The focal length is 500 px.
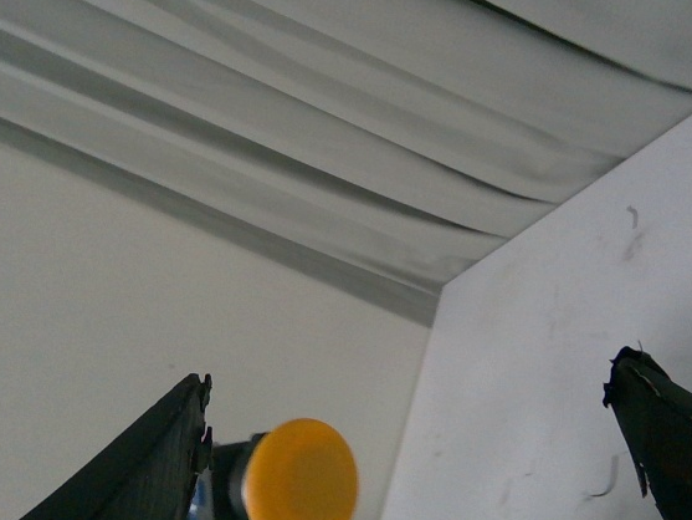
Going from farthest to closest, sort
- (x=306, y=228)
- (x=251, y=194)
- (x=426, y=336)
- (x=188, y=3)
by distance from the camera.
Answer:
(x=426, y=336)
(x=306, y=228)
(x=251, y=194)
(x=188, y=3)

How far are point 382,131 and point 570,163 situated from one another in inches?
8.89

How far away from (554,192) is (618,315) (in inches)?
8.35

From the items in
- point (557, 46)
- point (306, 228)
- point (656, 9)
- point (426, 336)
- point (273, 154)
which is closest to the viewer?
point (656, 9)

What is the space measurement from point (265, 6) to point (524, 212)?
431 millimetres

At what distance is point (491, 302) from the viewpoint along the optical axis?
0.74m

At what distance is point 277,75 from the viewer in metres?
0.54

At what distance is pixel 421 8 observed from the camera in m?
0.43

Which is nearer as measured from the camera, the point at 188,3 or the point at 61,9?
the point at 188,3

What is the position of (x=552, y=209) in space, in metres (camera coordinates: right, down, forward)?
(0.280, -0.068, 0.671)

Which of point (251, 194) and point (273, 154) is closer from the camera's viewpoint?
point (273, 154)

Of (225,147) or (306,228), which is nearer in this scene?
(225,147)

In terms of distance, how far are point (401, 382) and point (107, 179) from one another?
2.085 ft

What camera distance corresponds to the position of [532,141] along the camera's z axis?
0.56m

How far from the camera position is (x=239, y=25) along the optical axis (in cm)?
49.4

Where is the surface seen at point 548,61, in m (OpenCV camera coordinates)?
(0.185, -0.181, 0.449)

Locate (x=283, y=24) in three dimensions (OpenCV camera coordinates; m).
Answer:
(-0.060, -0.229, 0.480)

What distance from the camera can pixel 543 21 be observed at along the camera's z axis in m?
0.41

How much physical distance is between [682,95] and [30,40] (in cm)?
72.5

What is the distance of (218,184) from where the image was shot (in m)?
0.81

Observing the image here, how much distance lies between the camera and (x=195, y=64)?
0.57 m

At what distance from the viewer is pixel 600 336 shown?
1.612 ft

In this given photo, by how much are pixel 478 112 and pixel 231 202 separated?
1.550 feet
